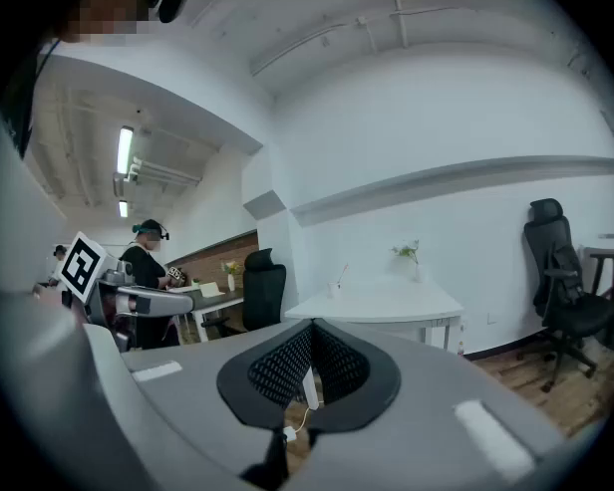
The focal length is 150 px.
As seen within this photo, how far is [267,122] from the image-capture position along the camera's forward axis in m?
1.410

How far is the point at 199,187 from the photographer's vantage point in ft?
8.340

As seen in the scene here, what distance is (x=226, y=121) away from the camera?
0.964 meters

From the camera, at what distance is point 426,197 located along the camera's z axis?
896 mm

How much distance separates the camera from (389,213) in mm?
1040

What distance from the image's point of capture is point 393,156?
2.873 feet

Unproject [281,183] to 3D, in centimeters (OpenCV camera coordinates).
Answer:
(-23.0, -55.4, 128.8)

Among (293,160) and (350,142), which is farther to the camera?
(293,160)

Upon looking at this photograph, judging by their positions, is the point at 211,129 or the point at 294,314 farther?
the point at 211,129

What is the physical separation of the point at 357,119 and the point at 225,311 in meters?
2.903

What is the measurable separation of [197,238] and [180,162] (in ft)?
5.222

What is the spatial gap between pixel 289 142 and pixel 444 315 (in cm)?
173.8

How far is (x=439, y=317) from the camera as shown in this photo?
0.412m

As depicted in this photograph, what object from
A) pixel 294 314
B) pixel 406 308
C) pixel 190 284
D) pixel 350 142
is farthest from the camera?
pixel 190 284

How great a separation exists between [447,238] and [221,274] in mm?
2782

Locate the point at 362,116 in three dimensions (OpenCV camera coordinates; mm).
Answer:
(452, -1084, 981)

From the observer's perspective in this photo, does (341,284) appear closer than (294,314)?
No

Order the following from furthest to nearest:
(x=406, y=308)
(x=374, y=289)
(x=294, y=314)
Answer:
(x=374, y=289), (x=294, y=314), (x=406, y=308)

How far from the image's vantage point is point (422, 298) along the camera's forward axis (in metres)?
0.593

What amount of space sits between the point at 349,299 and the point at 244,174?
1480mm

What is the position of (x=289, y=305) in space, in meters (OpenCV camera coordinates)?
(-0.154, 0.520, 1.255)

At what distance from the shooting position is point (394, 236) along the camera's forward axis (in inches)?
40.12

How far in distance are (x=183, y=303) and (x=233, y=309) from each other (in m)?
2.215
